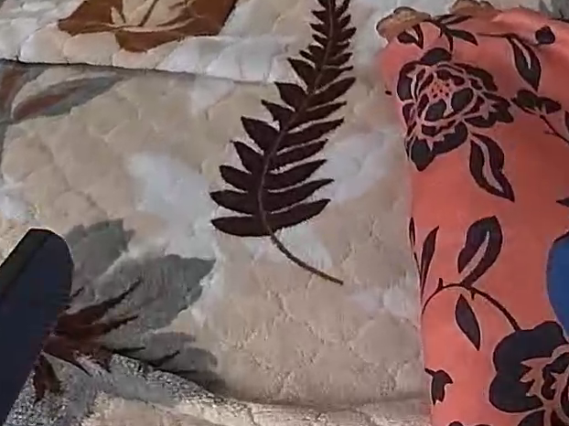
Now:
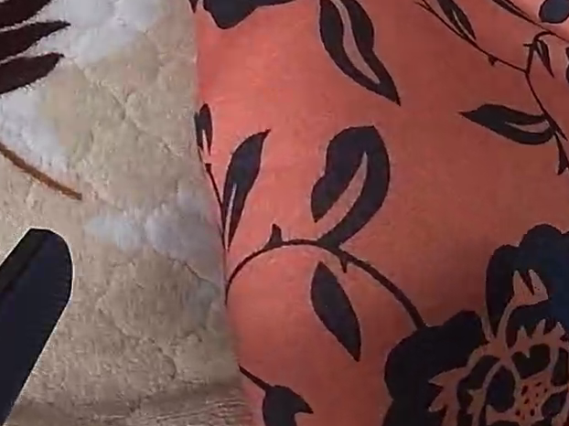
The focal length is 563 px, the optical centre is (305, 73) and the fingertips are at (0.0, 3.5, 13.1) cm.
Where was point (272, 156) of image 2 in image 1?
[440, 240]
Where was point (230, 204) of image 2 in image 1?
[422, 273]
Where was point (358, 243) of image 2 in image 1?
[481, 282]
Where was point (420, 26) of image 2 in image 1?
[542, 149]
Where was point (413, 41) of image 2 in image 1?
[533, 160]
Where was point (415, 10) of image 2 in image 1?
[542, 137]
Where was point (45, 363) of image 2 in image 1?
[311, 376]
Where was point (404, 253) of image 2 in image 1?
[509, 287]
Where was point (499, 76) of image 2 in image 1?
out of view
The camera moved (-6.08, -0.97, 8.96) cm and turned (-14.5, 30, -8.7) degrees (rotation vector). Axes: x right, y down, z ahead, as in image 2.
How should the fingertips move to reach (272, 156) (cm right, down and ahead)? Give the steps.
Match in image 1: (440, 240)
Lens distortion: small
Corrected for the turn = (440, 240) rotated by (14.5, -30, 8.7) degrees = (122, 88)
Shift in x = 122 - 272 = -150 px
Pixels from centre = 122 - 305 = -183 px
Depth = (focal length · move right - pixels from centre · move ahead) / shift = (563 · (-6.08) - (-183) · 8.96) / (-150) = (-3423.04 - (-1639.68)) / (-150) = -1783.36 / (-150) = 11.9 cm
Right of the camera = (x - centre x) · depth / focal length = (272 - 305) · 11.9 / 563 = -0.7 cm
Down from the camera = (y - centre y) · depth / focal length = (156 - 73) · 11.9 / 563 = 1.8 cm
Offset = (right, down, depth) - fingertips = (-0.7, 1.8, 11.9) - (0.0, 3.5, 13.1) = (-0.7, -1.7, -1.2) cm
Would the fingertips close on that exact spot? no
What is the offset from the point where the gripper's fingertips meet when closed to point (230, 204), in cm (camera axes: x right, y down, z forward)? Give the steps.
Match in image 1: (422, 273)
Lens distortion: too large to triangulate
Estimated depth ≈ 13.3 cm
Right of the camera = (x - centre x) · depth / focal length = (230 - 305) · 13.3 / 563 = -1.8 cm
Down from the camera = (y - centre y) · depth / focal length = (204 - 73) · 13.3 / 563 = 3.1 cm
Offset = (right, down, depth) - fingertips = (-1.8, 3.1, 13.3) - (0.0, 3.5, 13.1) = (-1.8, -0.4, 0.2) cm
Would the fingertips close on that exact spot? yes
